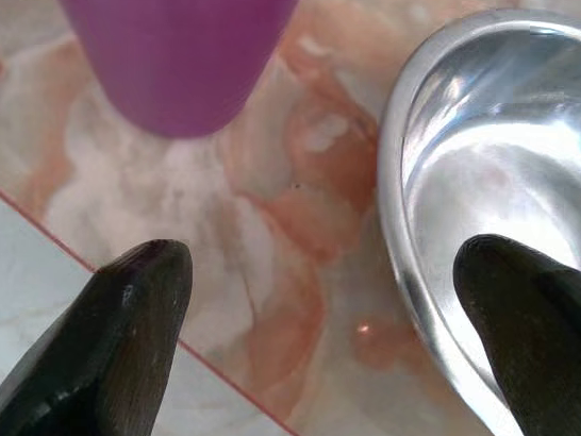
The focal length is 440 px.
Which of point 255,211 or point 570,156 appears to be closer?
point 255,211

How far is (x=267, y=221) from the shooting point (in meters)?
0.152

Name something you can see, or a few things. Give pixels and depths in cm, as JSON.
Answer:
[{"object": "large bowl", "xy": [504, 181], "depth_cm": 18.1}, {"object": "cup", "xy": [180, 42], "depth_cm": 9.8}]

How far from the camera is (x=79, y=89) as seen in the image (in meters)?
0.150

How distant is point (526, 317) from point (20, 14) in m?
0.182

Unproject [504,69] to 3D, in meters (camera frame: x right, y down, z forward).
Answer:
(0.080, -0.056, 0.161)

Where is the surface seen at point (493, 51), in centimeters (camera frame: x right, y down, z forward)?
(7.2, -5.9, 15.2)

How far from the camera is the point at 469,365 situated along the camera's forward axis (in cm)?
10.6

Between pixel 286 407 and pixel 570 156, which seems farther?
pixel 570 156

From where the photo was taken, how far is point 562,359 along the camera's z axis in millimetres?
67

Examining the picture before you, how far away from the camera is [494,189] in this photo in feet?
0.584

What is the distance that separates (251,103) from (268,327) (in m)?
0.084

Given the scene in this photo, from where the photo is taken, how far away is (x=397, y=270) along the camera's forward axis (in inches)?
4.51

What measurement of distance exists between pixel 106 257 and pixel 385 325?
0.096 meters

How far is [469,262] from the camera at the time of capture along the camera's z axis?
0.315 ft

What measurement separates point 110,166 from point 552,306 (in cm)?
13.1

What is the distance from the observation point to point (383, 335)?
5.88 inches

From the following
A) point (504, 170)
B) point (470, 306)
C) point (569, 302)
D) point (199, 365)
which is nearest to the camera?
point (569, 302)
